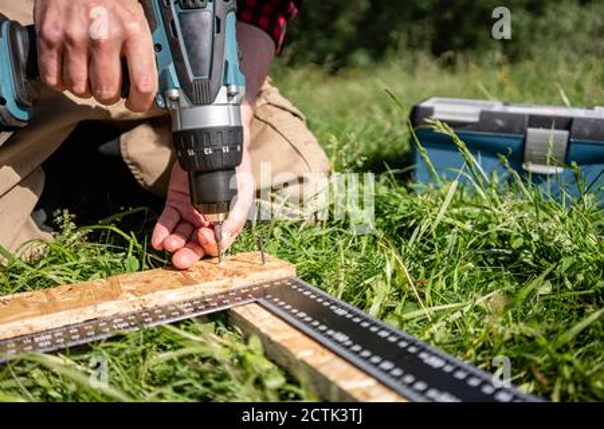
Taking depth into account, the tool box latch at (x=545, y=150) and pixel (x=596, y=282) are 28.4 centimetres apart.
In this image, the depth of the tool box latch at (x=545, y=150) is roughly 99.9 centimetres.
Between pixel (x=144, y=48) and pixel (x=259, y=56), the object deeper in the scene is pixel (x=259, y=56).
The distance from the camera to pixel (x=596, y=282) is 74.5 centimetres.
